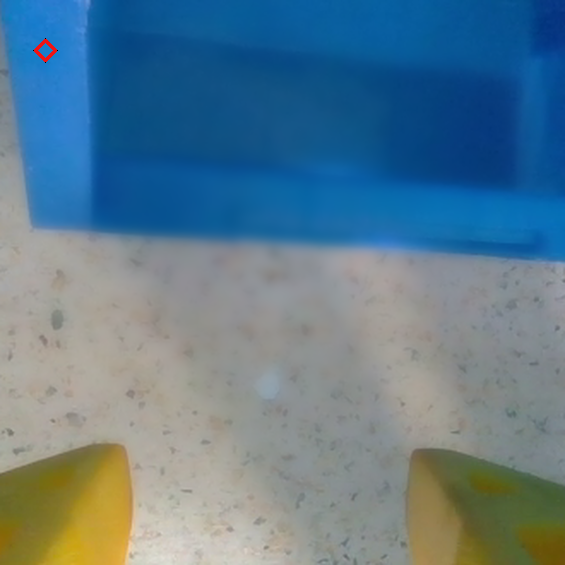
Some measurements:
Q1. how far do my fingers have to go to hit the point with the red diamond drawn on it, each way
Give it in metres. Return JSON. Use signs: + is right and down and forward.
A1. {"right_m": -0.031, "down_m": -0.054, "forward_m": 0.025}

